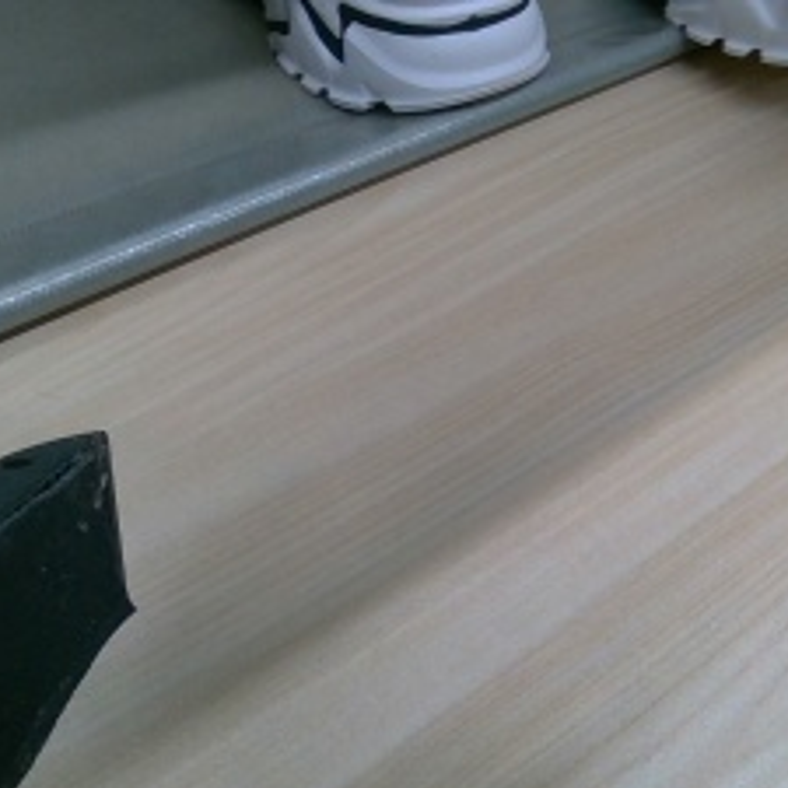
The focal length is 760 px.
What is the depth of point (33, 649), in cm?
7.4
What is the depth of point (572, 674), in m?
0.153
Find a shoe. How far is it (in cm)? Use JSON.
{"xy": [397, 54], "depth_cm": 22.1}
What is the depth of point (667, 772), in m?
0.144
